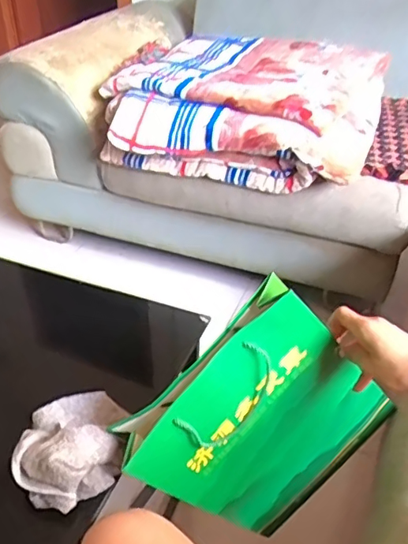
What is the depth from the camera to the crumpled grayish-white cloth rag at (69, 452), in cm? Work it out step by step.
Edges: (66, 396), (66, 514)
Real span across the line of sight: about 14.7 cm
Apparent span = 514 - 396 = 118 px
Focal length: about 530 px
Distance from the camera = focal length * real span / apparent span = 530 * 14.7 / 118 = 66.0 cm
